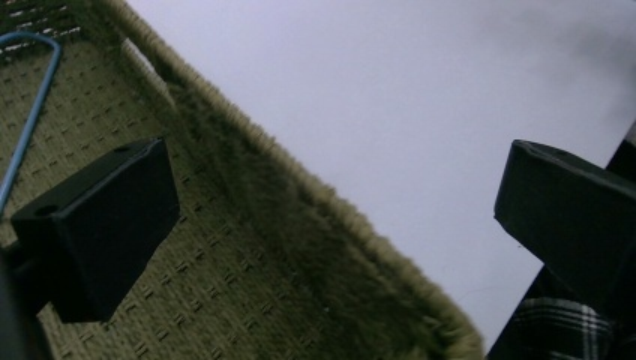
Operator: How far does the camera sit from the spot at (315, 281)?
Robot: Depth: 0.165 m.
Operator: Could you estimate how far the spot at (248, 267) is from the camera?
Robot: Roughly 0.198 m from the viewpoint.
Operator: Find which of the spot at (404, 213) and the spot at (216, 84) lies farther from the camera.
Robot: It's the spot at (216, 84).
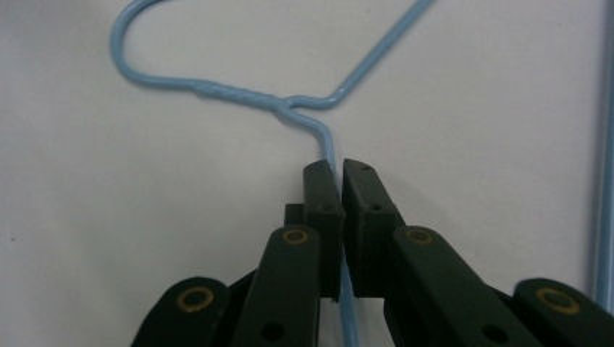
Operator: How far does the camera sit from the spot at (65, 110)?
Robot: Depth: 0.125 m.
Operator: Could you estimate how far the spot at (245, 233) is from the camera?
Robot: Roughly 0.109 m from the viewpoint.
Operator: Find which of the spot at (23, 307) and the spot at (555, 300) lies farther from the camera.
Robot: It's the spot at (23, 307).
